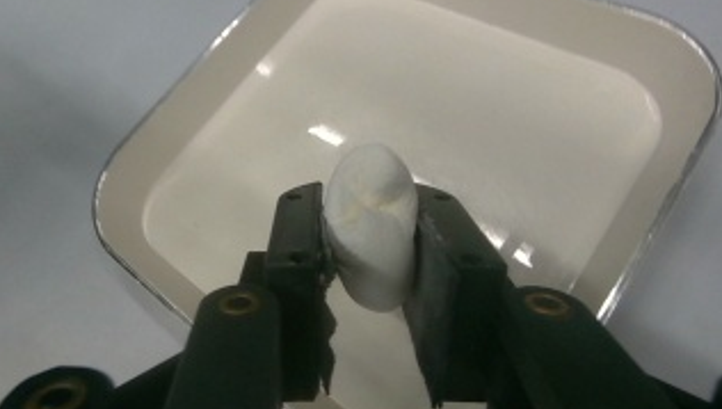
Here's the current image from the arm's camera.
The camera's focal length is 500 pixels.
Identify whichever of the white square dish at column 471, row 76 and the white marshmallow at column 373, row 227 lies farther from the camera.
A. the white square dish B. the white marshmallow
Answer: A.
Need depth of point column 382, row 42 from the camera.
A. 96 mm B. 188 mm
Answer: B.
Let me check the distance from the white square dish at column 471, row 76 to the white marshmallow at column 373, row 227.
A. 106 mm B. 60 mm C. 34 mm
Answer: A.
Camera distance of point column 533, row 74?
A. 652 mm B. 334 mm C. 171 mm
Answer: C.
